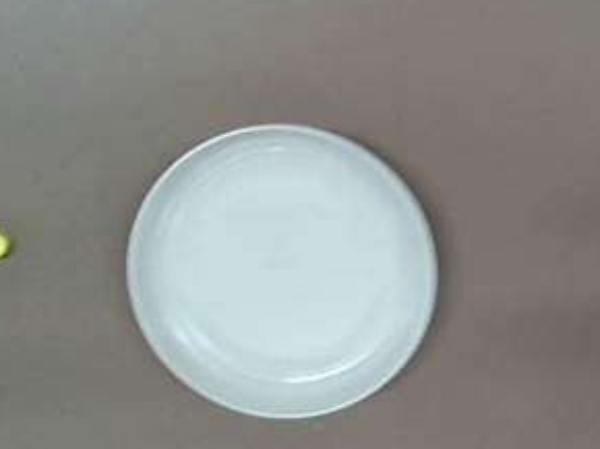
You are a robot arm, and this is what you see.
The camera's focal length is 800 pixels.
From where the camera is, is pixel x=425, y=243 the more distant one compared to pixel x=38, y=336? no
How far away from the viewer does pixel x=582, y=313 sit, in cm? 52.7 cm
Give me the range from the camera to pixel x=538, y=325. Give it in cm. 53.3 cm
